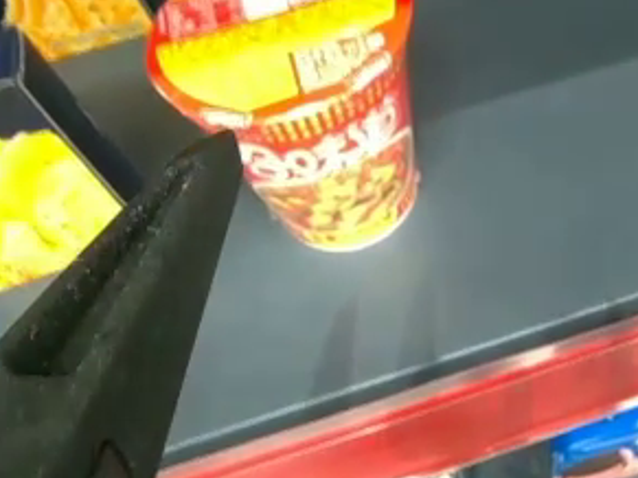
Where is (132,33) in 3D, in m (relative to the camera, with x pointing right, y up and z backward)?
(-0.102, 0.115, -0.429)

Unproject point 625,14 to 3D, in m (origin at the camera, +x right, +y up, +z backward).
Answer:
(0.160, 0.119, -0.357)

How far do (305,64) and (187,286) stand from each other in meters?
0.146

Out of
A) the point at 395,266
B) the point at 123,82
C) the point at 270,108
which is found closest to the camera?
the point at 270,108

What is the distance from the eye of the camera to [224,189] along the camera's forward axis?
0.120m

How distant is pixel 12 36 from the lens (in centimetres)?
28.1

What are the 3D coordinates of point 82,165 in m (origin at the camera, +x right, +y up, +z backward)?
(-0.090, 0.029, -0.304)

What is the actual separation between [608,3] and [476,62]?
0.267 ft

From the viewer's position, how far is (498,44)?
366 mm

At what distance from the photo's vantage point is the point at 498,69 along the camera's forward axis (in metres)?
0.358

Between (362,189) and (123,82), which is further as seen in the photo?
(123,82)

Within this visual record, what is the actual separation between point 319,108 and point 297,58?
0.074ft

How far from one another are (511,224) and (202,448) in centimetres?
15.2

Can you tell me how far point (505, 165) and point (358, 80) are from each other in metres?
0.121

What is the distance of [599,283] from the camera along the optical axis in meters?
0.283

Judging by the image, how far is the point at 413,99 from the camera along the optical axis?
360 millimetres

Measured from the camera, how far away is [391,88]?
9.95 inches

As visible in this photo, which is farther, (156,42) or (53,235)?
(53,235)

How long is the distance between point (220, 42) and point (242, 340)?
0.399 ft

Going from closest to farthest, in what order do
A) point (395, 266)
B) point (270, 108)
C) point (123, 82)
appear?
point (270, 108) → point (395, 266) → point (123, 82)

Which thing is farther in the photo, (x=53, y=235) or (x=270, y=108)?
(x=53, y=235)

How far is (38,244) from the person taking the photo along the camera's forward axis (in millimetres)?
333

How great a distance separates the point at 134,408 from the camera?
91 mm
